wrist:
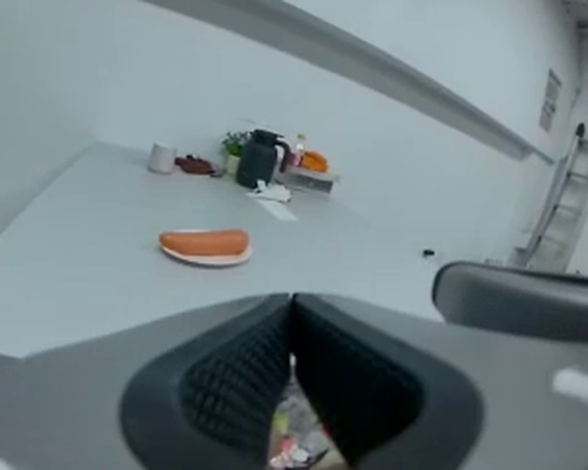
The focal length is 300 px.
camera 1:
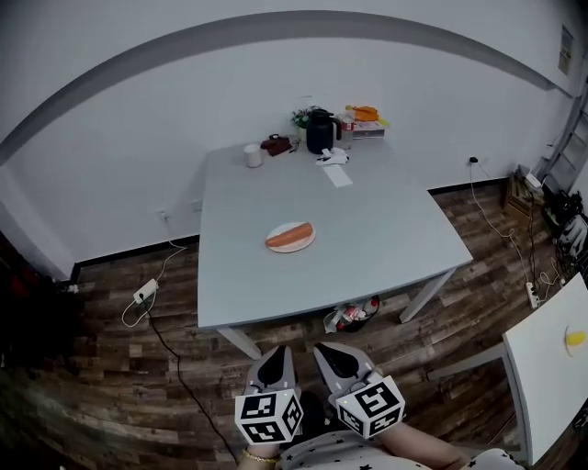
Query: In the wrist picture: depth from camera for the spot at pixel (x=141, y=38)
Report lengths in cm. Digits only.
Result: 83.3
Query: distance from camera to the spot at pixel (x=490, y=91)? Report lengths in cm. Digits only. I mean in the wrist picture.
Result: 159.9
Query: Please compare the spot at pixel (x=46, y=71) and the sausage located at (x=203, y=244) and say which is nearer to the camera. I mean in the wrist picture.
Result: sausage located at (x=203, y=244)
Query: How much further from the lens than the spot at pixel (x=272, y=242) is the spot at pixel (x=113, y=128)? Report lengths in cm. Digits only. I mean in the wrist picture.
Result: 26.8
